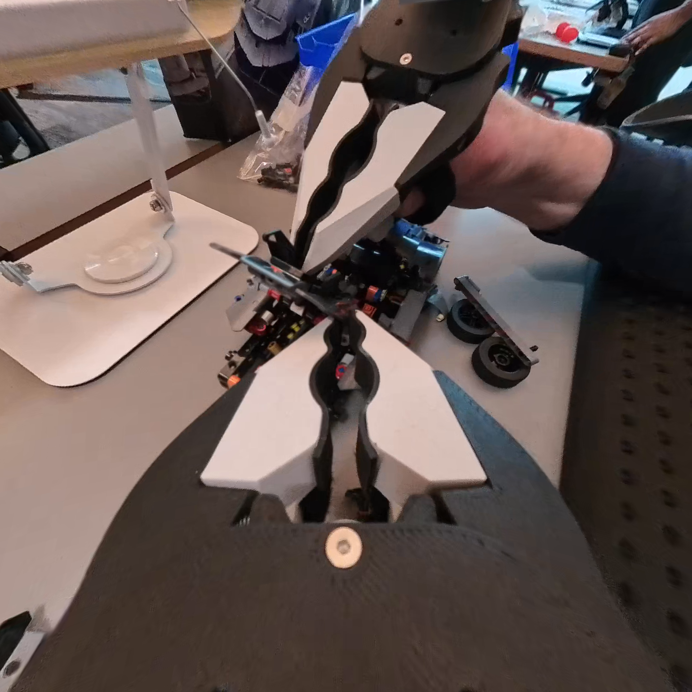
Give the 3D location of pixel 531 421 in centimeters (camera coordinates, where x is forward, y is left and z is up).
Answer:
(22.3, -14.2, -5.8)

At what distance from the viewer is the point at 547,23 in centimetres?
117.9

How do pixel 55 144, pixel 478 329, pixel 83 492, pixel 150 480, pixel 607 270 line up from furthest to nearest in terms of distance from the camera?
pixel 55 144 > pixel 607 270 > pixel 478 329 > pixel 83 492 > pixel 150 480

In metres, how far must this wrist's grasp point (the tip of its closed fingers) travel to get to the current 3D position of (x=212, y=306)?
0.17

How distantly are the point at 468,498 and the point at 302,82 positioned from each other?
52.4 centimetres

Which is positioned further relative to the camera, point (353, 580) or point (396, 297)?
point (396, 297)

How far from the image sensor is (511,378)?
22.4 cm

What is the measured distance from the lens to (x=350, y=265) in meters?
0.22

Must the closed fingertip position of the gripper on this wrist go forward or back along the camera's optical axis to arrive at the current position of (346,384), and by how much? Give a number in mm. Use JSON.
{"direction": "forward", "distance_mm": 44}

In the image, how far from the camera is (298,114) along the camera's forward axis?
392 millimetres

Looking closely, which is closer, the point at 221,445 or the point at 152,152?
the point at 221,445

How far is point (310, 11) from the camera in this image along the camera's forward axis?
44.6 cm

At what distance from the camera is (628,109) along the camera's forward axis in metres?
1.47

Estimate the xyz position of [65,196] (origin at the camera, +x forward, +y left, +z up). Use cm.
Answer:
(34.1, 33.0, 17.6)

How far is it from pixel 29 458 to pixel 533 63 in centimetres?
205.4

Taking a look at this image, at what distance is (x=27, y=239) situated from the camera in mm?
298

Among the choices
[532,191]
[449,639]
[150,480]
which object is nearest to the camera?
[449,639]

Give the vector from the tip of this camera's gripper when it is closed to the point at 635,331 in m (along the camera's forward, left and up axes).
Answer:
(0.099, -0.250, -0.003)

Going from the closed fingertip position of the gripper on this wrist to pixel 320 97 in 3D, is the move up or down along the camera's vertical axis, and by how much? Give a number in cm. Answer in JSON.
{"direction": "up", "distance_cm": 12.0}

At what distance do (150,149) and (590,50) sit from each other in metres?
1.66

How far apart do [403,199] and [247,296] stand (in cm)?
9.9

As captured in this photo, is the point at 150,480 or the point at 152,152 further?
the point at 152,152

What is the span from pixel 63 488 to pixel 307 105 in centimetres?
46.4

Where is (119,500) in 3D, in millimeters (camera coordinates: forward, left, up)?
(179, 139, -95)

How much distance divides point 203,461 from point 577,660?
7.1 cm

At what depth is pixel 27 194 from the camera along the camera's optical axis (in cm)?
33.8

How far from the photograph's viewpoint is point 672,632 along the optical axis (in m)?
0.14
